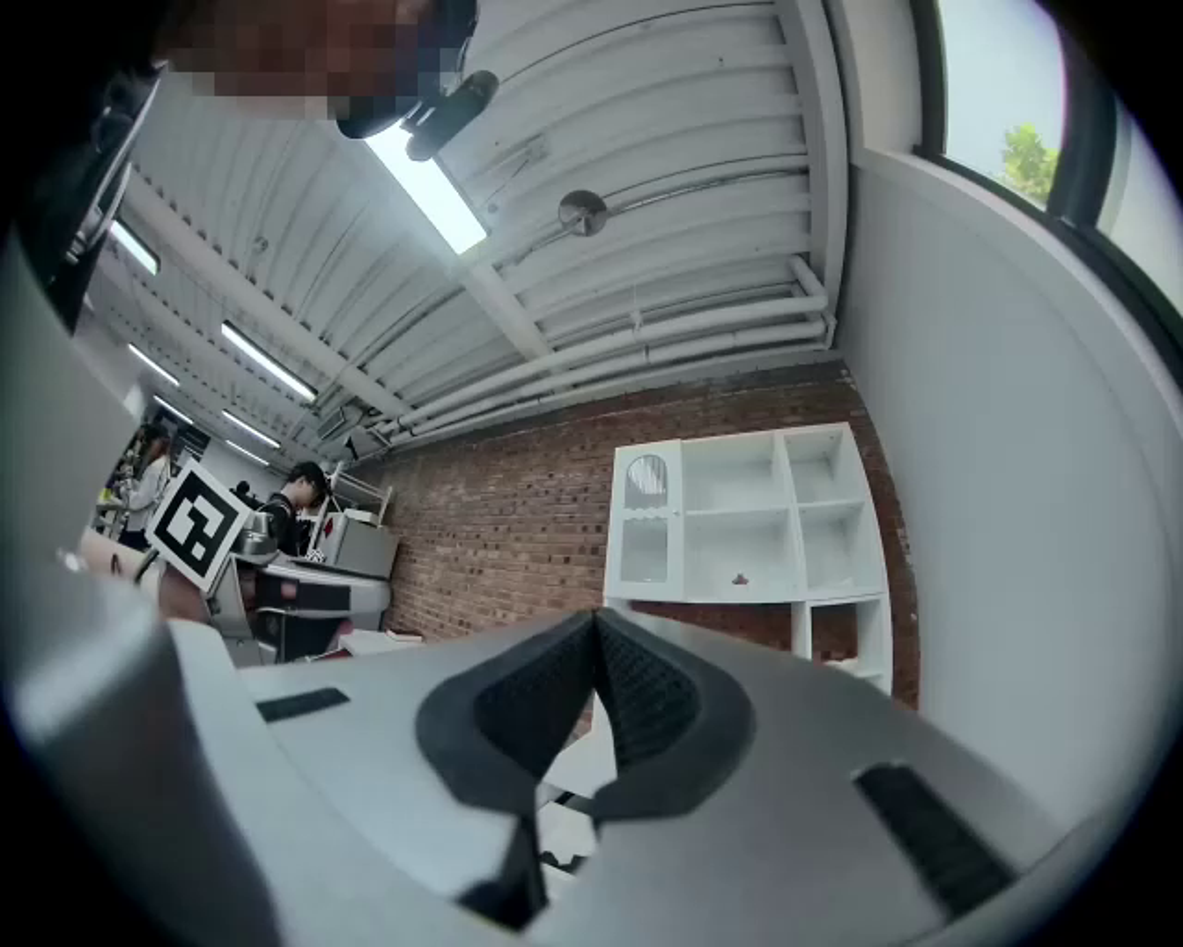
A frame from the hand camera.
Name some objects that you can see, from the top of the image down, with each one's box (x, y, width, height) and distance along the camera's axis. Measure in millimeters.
white metal pipe: [789, 255, 35, 41]; 1084 mm
white metal pipe: [414, 318, 412, 117]; 1162 mm
white shelf cabinet: [604, 424, 287, 268]; 902 mm

